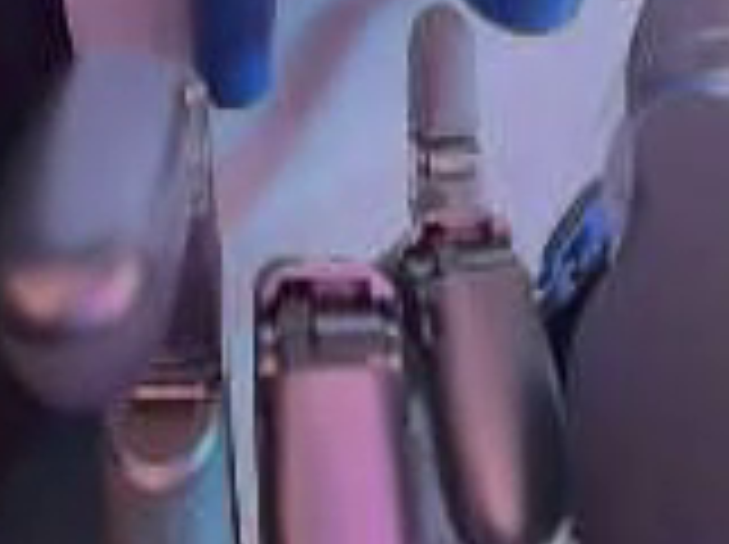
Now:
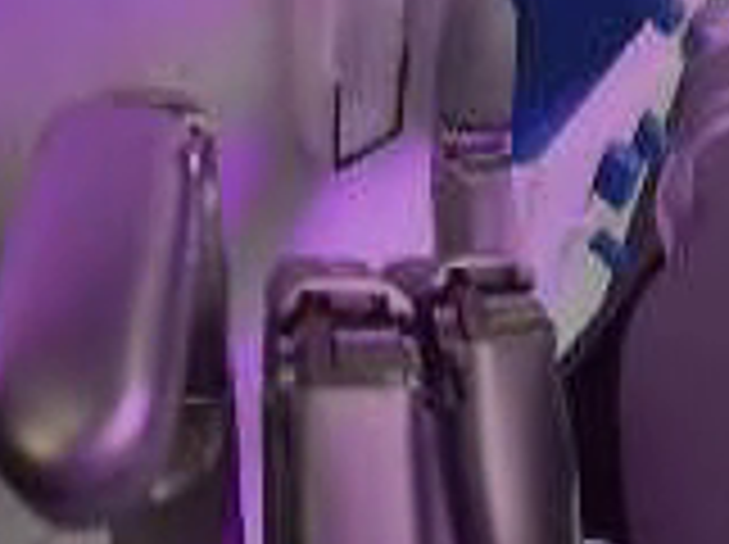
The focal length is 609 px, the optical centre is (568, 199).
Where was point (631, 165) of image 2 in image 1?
hidden
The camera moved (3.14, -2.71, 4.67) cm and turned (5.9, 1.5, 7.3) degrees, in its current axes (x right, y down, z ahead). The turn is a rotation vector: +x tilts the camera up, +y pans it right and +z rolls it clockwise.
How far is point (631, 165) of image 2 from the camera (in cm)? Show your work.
Same point in image 1: hidden, so can't triangulate
Depth by eye ~ 28.1 cm
